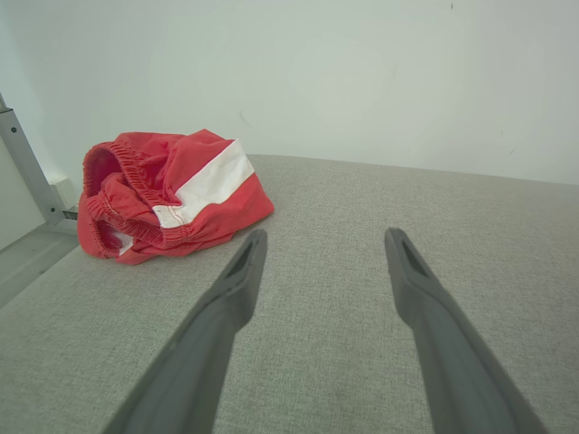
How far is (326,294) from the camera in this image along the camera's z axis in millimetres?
238

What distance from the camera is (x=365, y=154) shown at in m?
0.651

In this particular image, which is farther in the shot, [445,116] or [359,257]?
[445,116]

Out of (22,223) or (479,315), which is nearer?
(479,315)

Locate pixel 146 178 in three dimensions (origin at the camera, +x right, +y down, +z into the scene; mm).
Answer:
(-133, -35, 290)

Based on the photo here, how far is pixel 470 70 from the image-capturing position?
0.523m

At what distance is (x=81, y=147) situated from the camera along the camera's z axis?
0.852m

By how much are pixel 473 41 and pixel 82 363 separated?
699 mm

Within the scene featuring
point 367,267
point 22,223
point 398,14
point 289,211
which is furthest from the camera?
point 22,223

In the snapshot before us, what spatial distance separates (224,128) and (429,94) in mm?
455

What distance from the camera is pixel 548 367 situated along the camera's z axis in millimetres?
173

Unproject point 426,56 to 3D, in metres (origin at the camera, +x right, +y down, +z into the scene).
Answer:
(0.255, -0.301, 0.534)

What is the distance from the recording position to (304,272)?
260mm

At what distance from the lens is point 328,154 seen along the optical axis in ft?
2.215

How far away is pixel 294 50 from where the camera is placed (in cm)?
59.5

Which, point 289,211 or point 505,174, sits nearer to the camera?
point 289,211

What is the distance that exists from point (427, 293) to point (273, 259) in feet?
0.678

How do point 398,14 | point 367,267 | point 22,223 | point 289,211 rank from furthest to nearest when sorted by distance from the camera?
point 22,223
point 398,14
point 289,211
point 367,267

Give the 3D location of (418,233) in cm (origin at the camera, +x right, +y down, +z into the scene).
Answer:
(13.2, 1.7, 29.0)

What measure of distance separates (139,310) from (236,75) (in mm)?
552

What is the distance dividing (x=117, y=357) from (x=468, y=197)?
0.397 meters

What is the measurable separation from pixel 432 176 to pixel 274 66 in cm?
39.9

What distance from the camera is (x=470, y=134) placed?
57.4 centimetres
